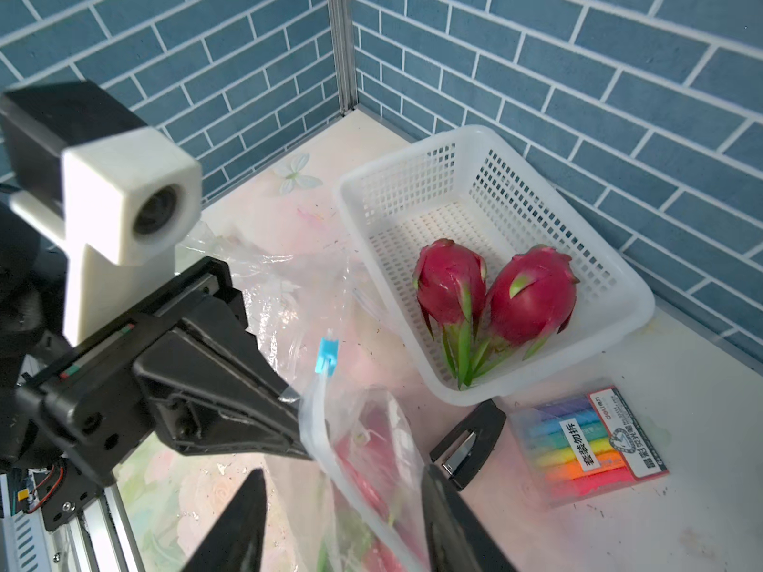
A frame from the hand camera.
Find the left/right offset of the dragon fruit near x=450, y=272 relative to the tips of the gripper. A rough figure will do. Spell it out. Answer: Right fourteen centimetres.
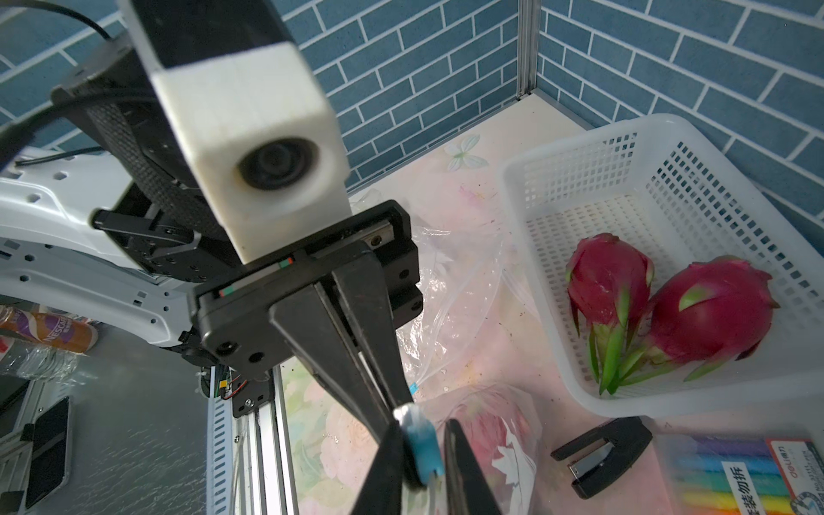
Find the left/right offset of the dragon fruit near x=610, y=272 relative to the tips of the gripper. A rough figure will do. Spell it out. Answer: Right twenty-two centimetres.
